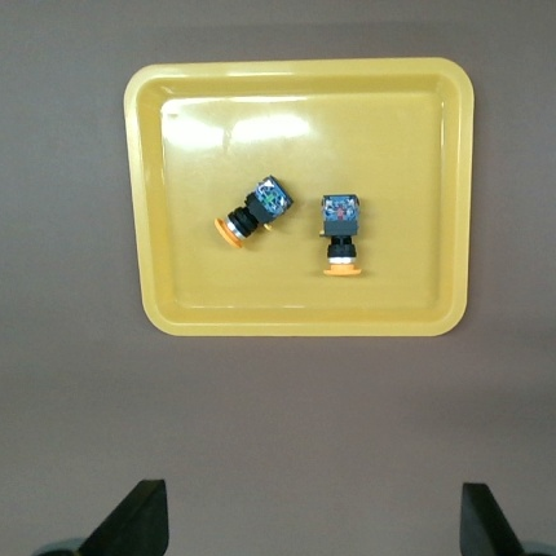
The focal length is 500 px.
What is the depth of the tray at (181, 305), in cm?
49.3
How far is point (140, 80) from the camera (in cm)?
46.9
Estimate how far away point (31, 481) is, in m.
0.600
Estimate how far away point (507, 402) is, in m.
0.547
